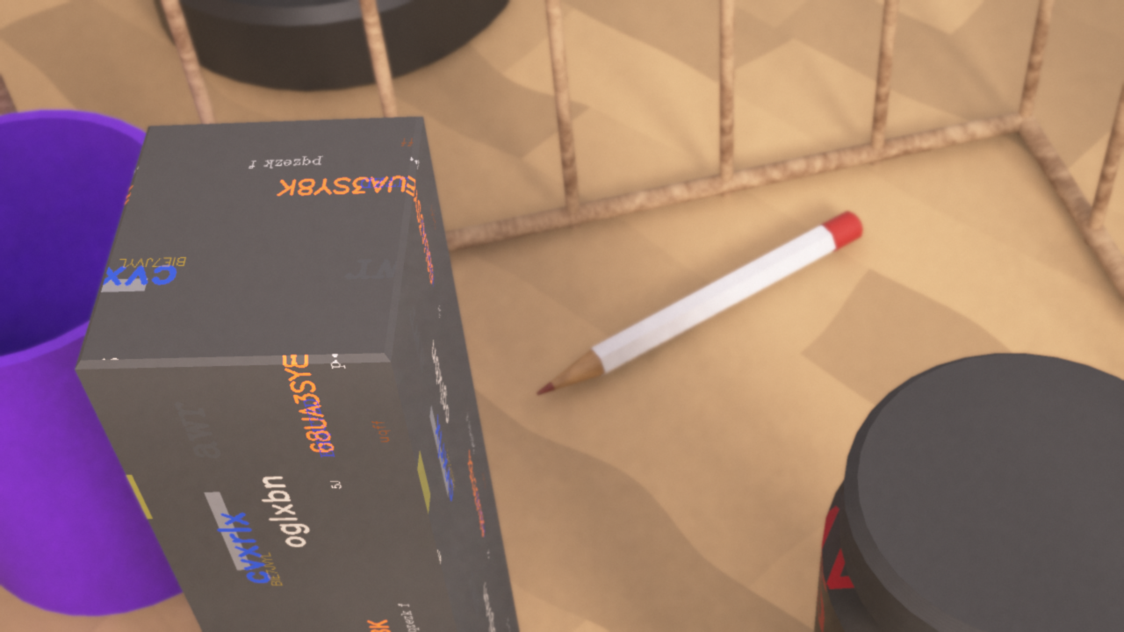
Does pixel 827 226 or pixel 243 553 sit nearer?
pixel 243 553

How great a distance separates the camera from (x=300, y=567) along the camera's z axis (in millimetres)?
229

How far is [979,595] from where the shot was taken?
0.226m

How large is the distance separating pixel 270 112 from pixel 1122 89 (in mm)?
266

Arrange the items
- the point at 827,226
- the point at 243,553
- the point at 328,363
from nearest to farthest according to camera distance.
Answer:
the point at 328,363 < the point at 243,553 < the point at 827,226

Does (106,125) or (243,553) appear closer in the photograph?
(243,553)

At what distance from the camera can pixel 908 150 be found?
478 millimetres

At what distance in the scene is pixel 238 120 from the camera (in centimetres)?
51.9

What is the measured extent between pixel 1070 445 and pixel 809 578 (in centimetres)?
15.5

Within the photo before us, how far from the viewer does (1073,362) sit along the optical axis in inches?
9.94

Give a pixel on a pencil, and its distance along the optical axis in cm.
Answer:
[710, 300], 44.0 cm

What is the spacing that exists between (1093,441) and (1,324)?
0.286m

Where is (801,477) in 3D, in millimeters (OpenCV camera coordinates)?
(62, 42, 409)

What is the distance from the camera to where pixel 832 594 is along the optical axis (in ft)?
0.821

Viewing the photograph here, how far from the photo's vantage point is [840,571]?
0.823 feet

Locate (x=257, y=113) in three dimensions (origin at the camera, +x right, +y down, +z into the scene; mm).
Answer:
(-100, -67, 520)

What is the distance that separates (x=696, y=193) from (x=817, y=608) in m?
0.223

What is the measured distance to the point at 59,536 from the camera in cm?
37.0
